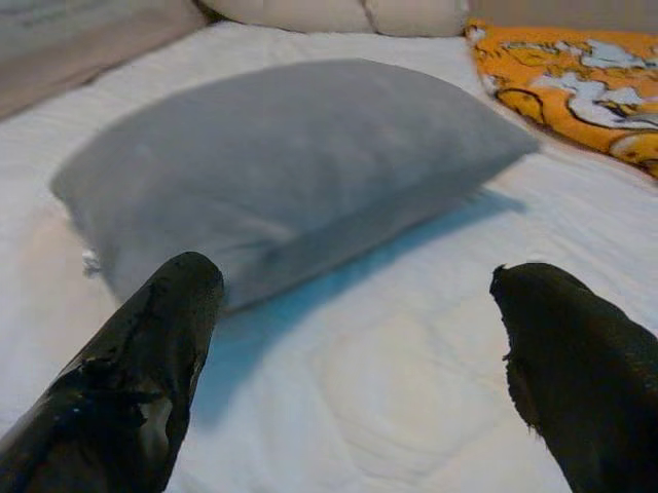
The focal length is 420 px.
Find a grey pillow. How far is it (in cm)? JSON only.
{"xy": [297, 154], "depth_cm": 28.2}
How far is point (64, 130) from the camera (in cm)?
60.4
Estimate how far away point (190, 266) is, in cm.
9.0
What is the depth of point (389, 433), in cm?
28.1
